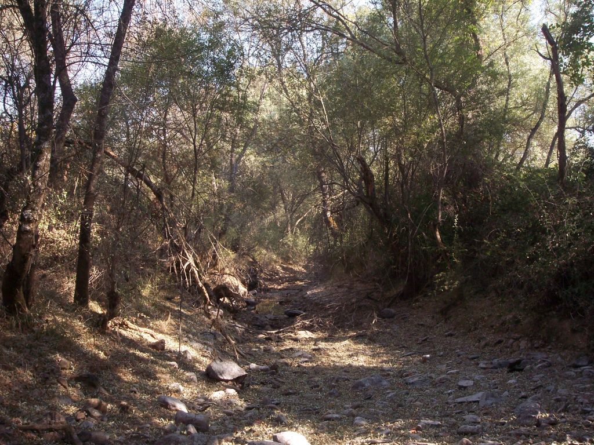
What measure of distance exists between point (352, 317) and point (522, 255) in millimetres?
4334

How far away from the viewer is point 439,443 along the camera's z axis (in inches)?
173

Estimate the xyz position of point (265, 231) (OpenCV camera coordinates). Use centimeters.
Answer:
(-118, 33, 1928)

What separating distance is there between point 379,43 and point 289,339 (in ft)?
21.1

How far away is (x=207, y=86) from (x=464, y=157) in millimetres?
5471

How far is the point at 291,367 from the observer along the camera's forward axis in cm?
819

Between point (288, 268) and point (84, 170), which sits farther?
point (288, 268)

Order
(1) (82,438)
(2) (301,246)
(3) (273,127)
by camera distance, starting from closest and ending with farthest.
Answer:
(1) (82,438) → (3) (273,127) → (2) (301,246)

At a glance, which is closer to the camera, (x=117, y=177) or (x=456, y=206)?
(x=117, y=177)

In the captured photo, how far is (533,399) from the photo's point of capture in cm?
529

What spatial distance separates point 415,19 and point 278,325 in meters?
7.18

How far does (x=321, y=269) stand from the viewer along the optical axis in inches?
626

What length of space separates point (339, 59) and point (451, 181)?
148 inches

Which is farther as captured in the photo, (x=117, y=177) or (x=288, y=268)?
(x=288, y=268)

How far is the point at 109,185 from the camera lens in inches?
296

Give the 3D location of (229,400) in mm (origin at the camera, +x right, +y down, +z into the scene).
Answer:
(-800, 2111, 6125)

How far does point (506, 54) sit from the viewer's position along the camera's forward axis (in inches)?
617

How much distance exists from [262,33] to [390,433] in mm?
7506

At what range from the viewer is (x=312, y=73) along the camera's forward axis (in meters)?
11.1

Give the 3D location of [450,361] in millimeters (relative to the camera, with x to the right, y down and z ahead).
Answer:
(2290, 2074, 7727)

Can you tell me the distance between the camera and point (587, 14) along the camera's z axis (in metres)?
8.38

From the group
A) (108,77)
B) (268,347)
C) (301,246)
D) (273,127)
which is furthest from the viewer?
(301,246)

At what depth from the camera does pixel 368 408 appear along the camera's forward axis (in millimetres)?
5832
